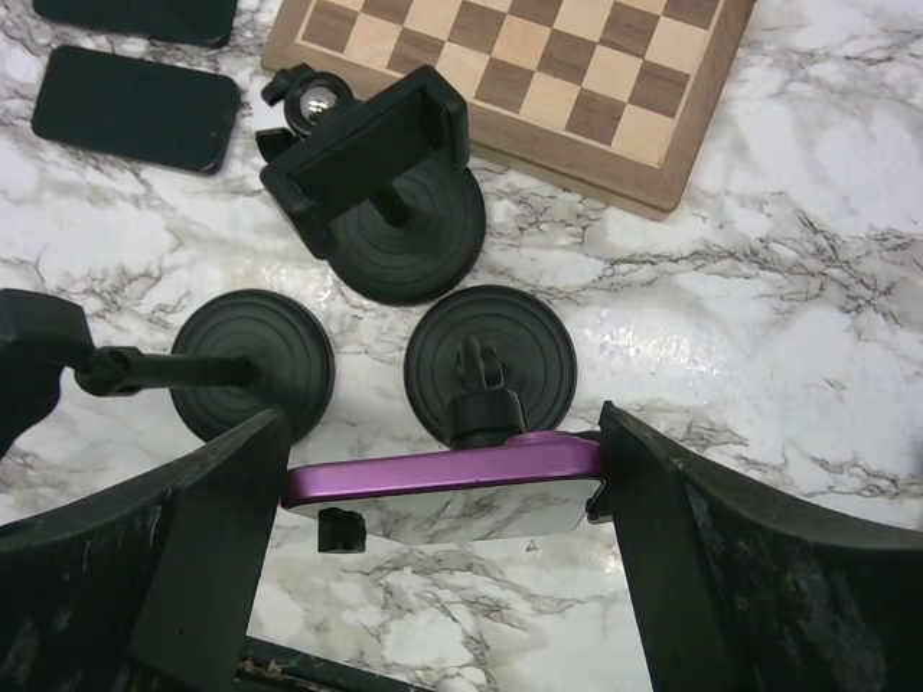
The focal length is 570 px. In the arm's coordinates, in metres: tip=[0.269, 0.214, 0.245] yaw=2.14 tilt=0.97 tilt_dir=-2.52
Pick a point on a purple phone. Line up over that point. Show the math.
Purple phone: pixel (385, 489)
Where the gripper would land: (452, 420)
Offset right in the image ≈ -0.008 m
Offset up in the image ≈ -0.012 m
Image right, in the arm's axes = (cos(yaw), sin(yaw)) = (cos(2.14), sin(2.14)) = (-0.539, 0.842)
Image up, in the arm's axes = (-sin(yaw), cos(yaw)) = (-0.842, -0.539)
Move = offset right * image right + offset up * image up = -0.008 * (-0.539, 0.842) + (-0.012) * (-0.842, -0.539) = (0.014, 0.000) m
Goal = tip + move = (0.269, 0.214) + (0.014, 0.000) = (0.283, 0.214) m
Length of the move = sqrt(0.014^2 + 0.000^2) = 0.014 m
Lined up before moving (within 0.02 m)? 0.014 < 0.02, so yes
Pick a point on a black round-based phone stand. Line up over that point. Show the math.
Black round-based phone stand: pixel (508, 320)
Where the gripper would land: (452, 420)
Offset right in the image ≈ 0.016 m
Offset up in the image ≈ 0.057 m
Image right, in the arm's axes = (cos(yaw), sin(yaw)) = (cos(2.14), sin(2.14)) = (-0.539, 0.842)
Image up, in the arm's axes = (-sin(yaw), cos(yaw)) = (-0.842, -0.539)
Move = offset right * image right + offset up * image up = 0.016 * (-0.539, 0.842) + 0.057 * (-0.842, -0.539) = (-0.057, -0.017) m
Goal = tip + move = (0.269, 0.214) + (-0.057, -0.017) = (0.212, 0.197) m
Length of the move = sqrt((-0.057)^2 + (-0.017)^2) = 0.059 m
Lined up before moving (within 0.02 m)? 0.059 >= 0.02, so no
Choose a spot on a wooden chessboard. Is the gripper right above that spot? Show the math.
Wooden chessboard: pixel (592, 94)
Where the gripper would land: (452, 420)
Offset right in the image ≈ 0.073 m
Offset up in the image ≈ 0.197 m
Image right, in the arm's axes = (cos(yaw), sin(yaw)) = (cos(2.14), sin(2.14)) = (-0.539, 0.842)
Image up, in the arm's axes = (-sin(yaw), cos(yaw)) = (-0.842, -0.539)
Move = offset right * image right + offset up * image up = 0.073 * (-0.539, 0.842) + 0.197 * (-0.842, -0.539) = (-0.205, -0.045) m
Goal = tip + move = (0.269, 0.214) + (-0.205, -0.045) = (0.064, 0.169) m
Length of the move = sqrt((-0.205)^2 + (-0.045)^2) = 0.210 m
Lined up (within 0.02 m)? 0.210 >= 0.02, so no
